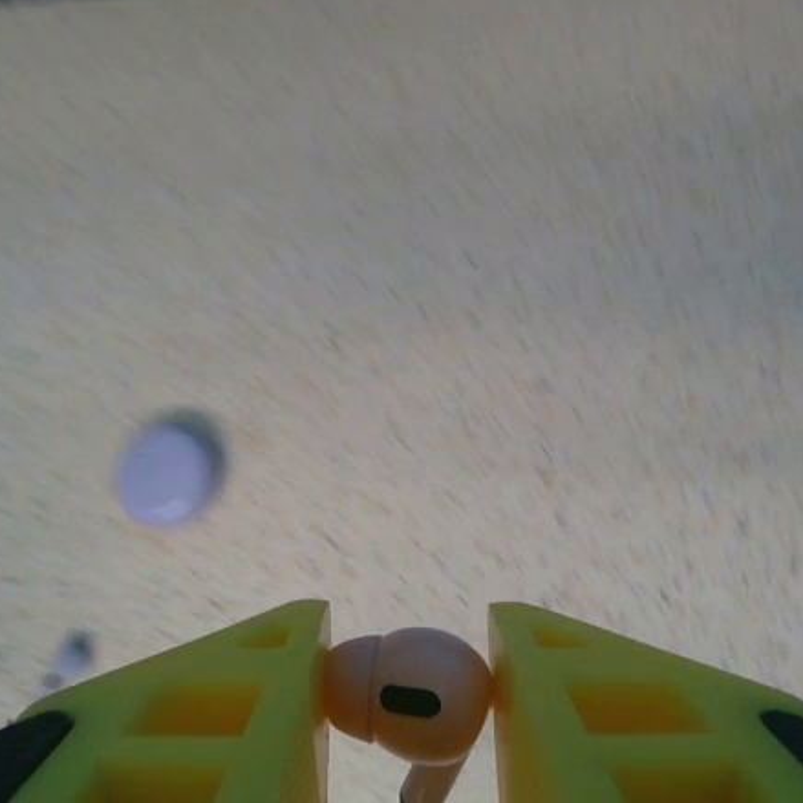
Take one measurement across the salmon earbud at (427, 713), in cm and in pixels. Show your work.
Physical size ≈ 1.8 cm
Edge pixels: (359, 639), (466, 754)
Size in the image = √((466 − 359)² + (754 − 639)²) = 157 px
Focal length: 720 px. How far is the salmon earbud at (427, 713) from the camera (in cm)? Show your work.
Distance = focal length × physical size / size in the image = 720 × 1.8 / 157 = 8.3 cm
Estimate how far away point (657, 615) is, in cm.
29.0
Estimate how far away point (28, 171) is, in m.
0.437
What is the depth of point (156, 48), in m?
0.454
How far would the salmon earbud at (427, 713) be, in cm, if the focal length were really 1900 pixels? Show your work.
Distance = focal length × physical size / size in the image = 1900 × 1.8 / 157 = 21.8 cm
